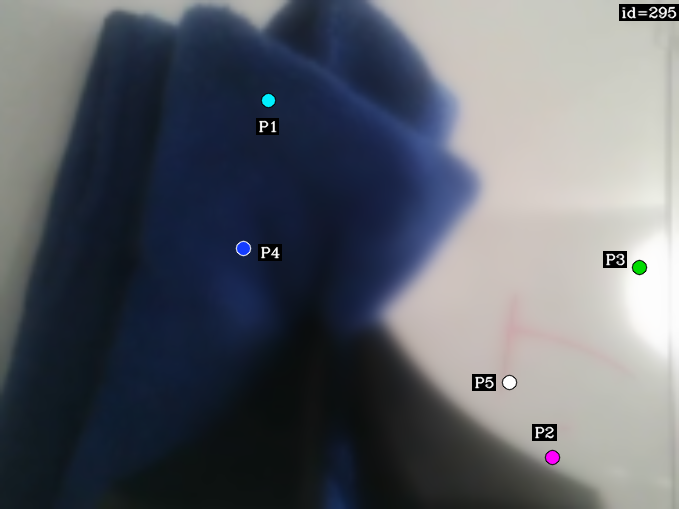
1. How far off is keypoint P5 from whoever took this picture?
21.0 cm
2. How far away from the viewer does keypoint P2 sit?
22.6 cm
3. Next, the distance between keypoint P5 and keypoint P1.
15.4 cm
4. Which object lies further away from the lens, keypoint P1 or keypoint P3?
keypoint P3
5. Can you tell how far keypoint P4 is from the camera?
10.5 cm
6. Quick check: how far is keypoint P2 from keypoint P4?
17.9 cm
